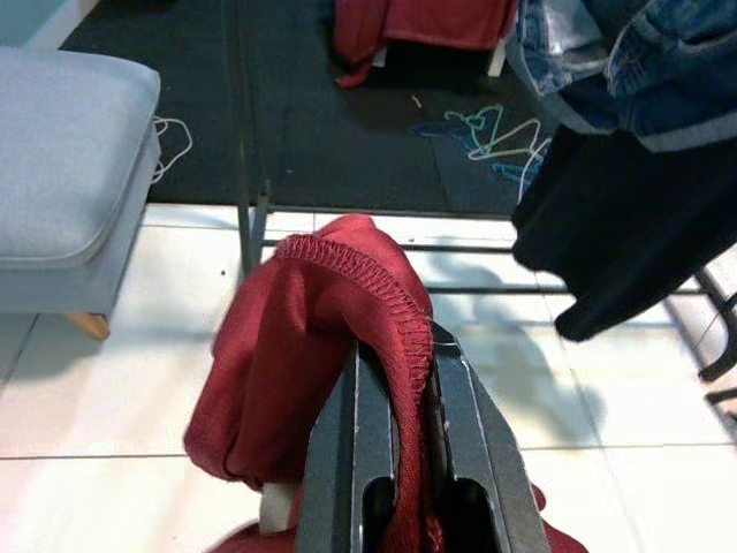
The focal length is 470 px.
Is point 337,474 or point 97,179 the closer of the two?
point 337,474

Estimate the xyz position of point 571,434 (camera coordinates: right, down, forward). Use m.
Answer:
(0.374, 0.304, 0.885)

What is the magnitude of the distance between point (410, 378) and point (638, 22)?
553mm

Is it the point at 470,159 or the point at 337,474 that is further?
the point at 470,159

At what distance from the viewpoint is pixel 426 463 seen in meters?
0.073

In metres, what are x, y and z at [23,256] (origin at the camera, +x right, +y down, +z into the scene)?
(-0.463, -0.024, 0.613)

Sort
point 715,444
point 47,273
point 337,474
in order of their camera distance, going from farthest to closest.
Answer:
1. point 715,444
2. point 47,273
3. point 337,474

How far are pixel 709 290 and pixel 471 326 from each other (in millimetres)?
513

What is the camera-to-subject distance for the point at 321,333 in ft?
0.317

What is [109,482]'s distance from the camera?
2.385ft

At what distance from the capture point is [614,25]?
0.536 m

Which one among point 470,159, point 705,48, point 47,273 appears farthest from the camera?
point 470,159

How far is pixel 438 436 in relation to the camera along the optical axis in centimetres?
7.2

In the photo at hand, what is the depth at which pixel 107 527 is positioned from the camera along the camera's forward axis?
27.06 inches

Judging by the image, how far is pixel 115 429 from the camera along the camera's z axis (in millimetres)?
779

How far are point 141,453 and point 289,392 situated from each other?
2.594ft

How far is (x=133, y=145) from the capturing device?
2.586 ft

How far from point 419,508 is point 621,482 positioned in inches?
37.36

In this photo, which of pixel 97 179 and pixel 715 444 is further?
pixel 715 444

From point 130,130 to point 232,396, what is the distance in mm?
805

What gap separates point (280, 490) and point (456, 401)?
2.78 inches

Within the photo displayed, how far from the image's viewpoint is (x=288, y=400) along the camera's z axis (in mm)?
109

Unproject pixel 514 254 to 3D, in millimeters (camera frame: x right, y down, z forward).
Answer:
(278, -41, 932)
